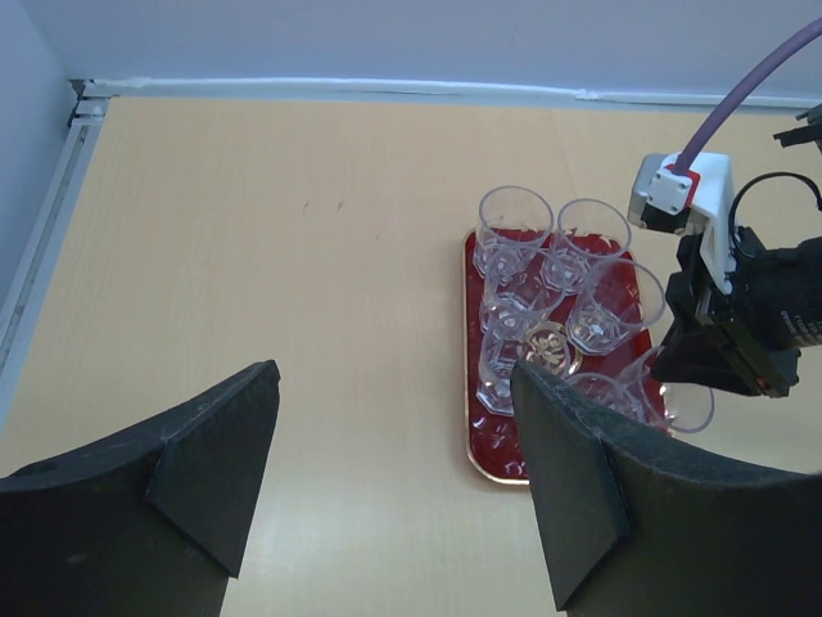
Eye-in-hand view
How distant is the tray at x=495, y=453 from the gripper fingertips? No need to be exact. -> 26 centimetres
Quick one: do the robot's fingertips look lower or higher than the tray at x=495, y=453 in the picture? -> higher
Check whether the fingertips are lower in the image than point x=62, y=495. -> no
